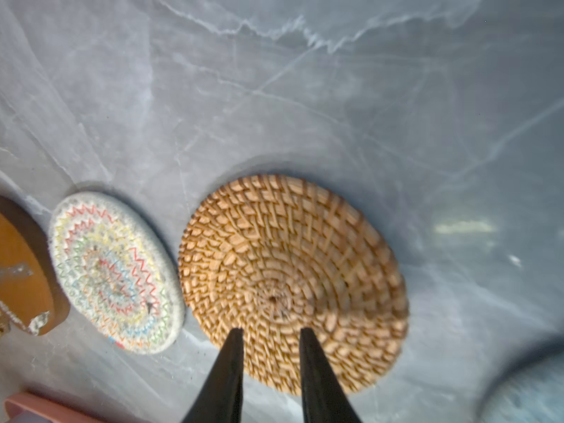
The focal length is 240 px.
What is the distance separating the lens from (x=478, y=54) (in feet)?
0.22

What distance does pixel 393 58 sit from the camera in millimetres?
74

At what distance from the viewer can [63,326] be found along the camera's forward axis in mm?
197

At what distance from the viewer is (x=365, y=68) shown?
77 millimetres

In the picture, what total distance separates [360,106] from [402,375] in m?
0.11

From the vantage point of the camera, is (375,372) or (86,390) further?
(86,390)

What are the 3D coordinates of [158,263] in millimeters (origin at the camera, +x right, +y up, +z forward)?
(-66, -26, 125)

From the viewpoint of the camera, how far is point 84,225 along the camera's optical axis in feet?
0.45

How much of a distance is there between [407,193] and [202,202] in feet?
0.29

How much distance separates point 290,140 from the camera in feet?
0.30

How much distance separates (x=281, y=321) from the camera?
11.4 centimetres

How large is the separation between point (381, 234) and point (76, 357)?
272mm

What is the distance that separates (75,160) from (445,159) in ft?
0.59

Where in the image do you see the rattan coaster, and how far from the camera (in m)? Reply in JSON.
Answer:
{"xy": [293, 263], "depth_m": 0.102}

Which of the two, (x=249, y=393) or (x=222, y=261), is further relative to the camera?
(x=249, y=393)

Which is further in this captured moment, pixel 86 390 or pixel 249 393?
pixel 86 390

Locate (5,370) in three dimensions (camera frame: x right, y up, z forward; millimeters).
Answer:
(-329, -177, 277)

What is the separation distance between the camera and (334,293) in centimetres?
10.0
